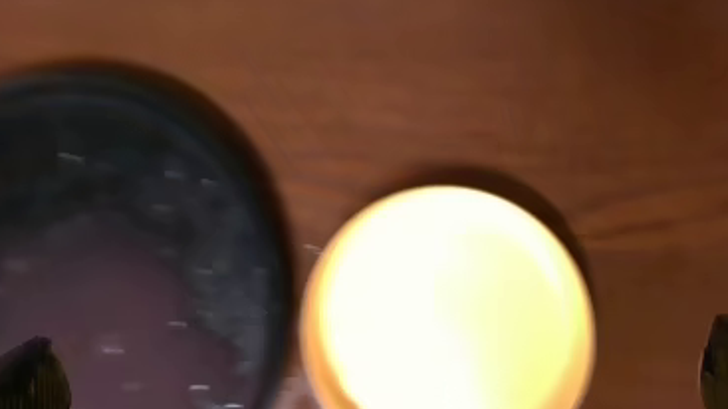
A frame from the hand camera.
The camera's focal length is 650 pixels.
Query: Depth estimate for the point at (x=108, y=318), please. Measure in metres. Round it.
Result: about 0.47 metres
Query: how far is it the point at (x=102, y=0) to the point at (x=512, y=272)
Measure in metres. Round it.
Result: about 0.38 metres
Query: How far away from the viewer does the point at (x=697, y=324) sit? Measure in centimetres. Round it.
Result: about 44 centimetres
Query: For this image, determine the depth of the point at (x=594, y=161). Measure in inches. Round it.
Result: about 18 inches
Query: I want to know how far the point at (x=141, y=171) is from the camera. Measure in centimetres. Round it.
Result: about 48 centimetres
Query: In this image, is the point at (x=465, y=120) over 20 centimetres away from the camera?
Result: yes
